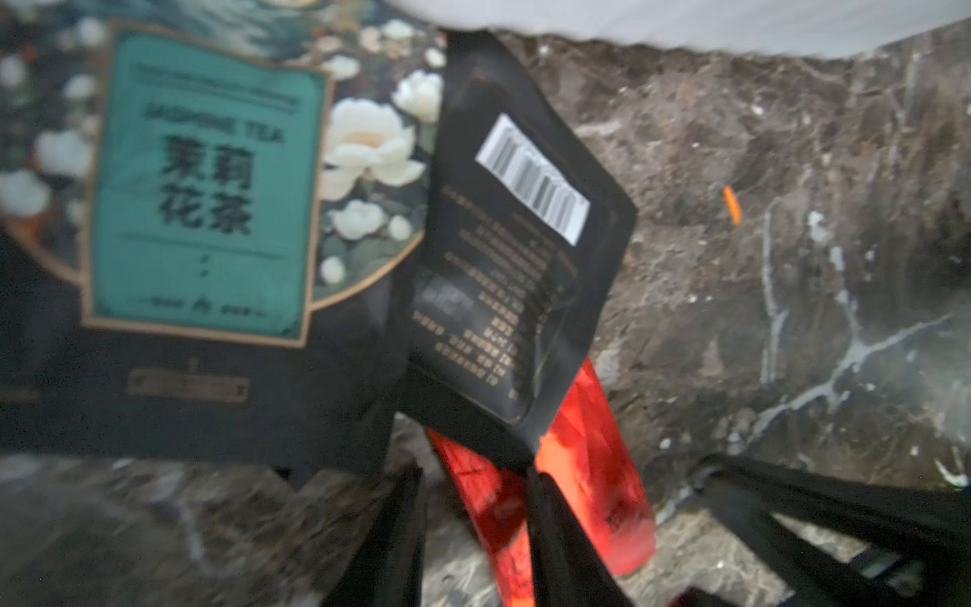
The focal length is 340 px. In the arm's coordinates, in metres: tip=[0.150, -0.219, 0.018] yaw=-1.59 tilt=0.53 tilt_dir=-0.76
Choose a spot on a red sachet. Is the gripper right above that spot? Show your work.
Red sachet: at (587, 474)
Where the gripper would land: (477, 487)
Error right in the picture: about 0.029 m
Error up in the picture: about 0.003 m
Picture right, in the arm's axes = (cos(yaw), sin(yaw)) = (cos(-1.59), sin(-1.59)) = (-0.019, -1.000)
Picture up, in the arm's axes = (-sin(yaw), cos(yaw)) = (1.000, -0.019)
Move = error right * picture right + error up * picture up = 0.029 * (-0.019, -1.000) + 0.003 * (1.000, -0.019) = (0.002, -0.029) m
Goal = tip + move = (0.150, -0.219) + (0.002, -0.029) = (0.152, -0.248) m
Distance to move = sqrt(0.002^2 + (-0.029)^2) = 0.029 m
Lined up (within 0.02 m)? 0.029 >= 0.02, so no
